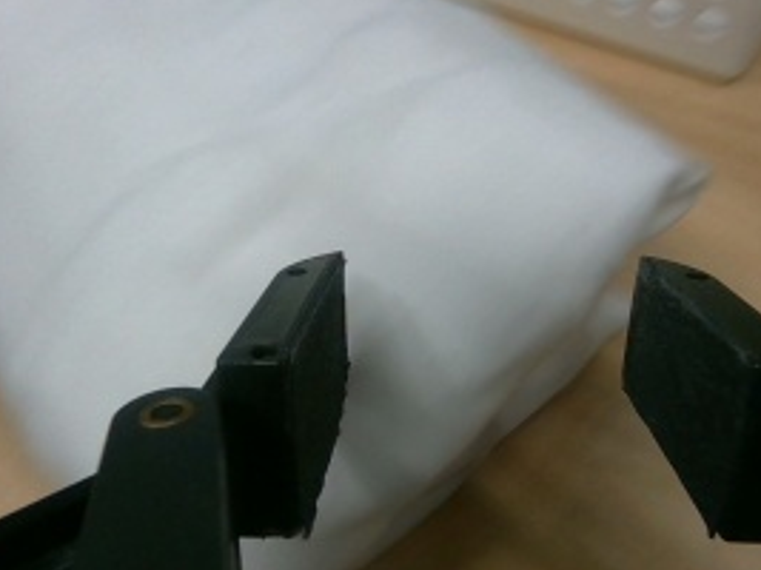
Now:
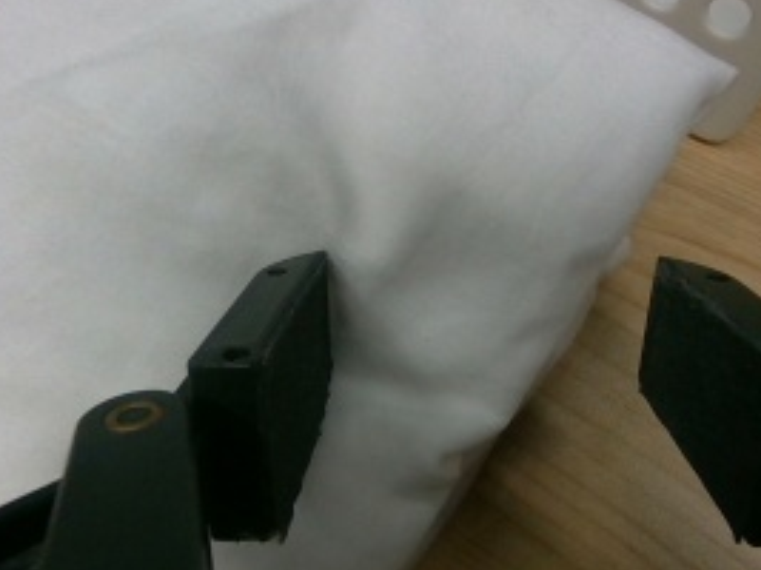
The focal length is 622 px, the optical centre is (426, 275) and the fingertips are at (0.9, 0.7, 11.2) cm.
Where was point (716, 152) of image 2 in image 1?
[725, 92]
